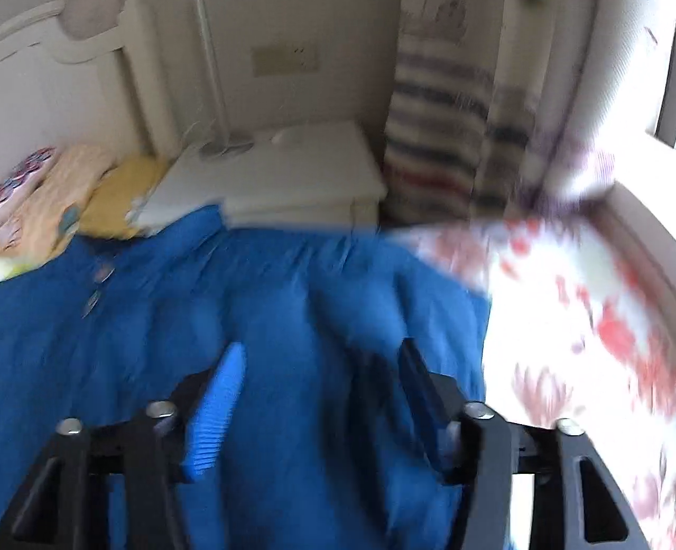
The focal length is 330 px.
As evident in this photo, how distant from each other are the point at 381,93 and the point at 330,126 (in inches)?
7.83

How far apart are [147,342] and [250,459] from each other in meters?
0.09

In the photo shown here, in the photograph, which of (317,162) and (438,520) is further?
(317,162)

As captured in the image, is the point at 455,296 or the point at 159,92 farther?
the point at 159,92

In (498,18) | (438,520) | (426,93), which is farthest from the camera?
(426,93)

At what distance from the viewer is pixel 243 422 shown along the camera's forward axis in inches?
5.29

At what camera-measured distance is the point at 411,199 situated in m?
0.68

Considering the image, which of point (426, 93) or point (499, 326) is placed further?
point (426, 93)

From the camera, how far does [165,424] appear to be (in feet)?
0.22

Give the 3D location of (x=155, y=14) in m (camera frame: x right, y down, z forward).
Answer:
(-0.490, -0.717, 0.568)

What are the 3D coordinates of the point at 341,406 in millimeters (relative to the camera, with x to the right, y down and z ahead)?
(2, 60, 141)

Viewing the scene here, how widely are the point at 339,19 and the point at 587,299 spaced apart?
34.41 inches

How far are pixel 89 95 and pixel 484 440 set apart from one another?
3.768ft

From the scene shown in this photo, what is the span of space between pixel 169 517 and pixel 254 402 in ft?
0.33

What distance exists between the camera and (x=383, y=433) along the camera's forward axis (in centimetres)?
12.6

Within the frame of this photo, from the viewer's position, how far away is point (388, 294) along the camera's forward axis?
181 millimetres

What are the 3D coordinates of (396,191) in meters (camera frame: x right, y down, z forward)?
(0.131, -0.183, 0.695)

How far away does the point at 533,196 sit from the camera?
0.923 feet

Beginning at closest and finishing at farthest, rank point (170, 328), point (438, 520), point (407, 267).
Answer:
point (438, 520) → point (170, 328) → point (407, 267)

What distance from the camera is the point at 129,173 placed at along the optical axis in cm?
74.3

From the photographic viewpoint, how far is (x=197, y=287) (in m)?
0.19

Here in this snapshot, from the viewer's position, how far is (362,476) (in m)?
0.12

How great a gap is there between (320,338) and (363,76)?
0.89 metres
